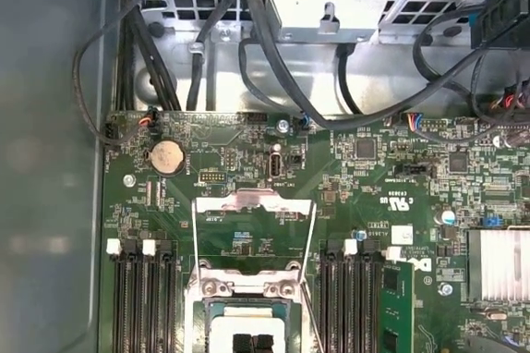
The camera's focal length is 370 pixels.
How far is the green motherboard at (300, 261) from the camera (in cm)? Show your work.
Real size: about 22.9 cm
Endpoints: (101, 255), (487, 268)
Apparent size = sqrt((487 - 101)^2 + (268 - 255)^2) = 386 px
Depth = focal length * real size / apparent size = 370 * 22.9 / 386 = 22.0 cm
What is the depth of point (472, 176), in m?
0.23
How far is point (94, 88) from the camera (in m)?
0.22
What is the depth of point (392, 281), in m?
0.20
